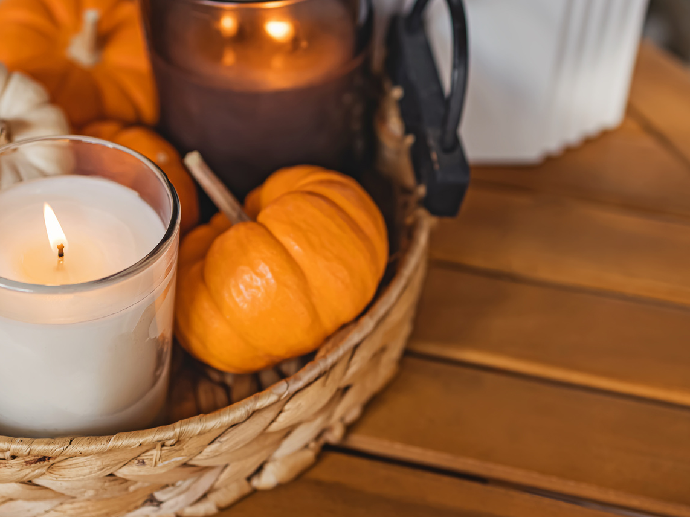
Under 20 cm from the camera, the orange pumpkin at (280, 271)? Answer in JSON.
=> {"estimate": false}
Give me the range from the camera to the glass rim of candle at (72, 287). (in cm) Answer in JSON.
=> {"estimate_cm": 36.9}
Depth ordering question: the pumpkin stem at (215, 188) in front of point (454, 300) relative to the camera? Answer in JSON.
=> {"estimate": true}
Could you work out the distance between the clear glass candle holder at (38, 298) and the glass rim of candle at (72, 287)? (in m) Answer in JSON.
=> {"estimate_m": 0.013}
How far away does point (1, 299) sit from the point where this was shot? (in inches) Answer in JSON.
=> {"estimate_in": 14.9}
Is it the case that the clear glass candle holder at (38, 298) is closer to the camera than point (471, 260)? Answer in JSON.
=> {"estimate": true}
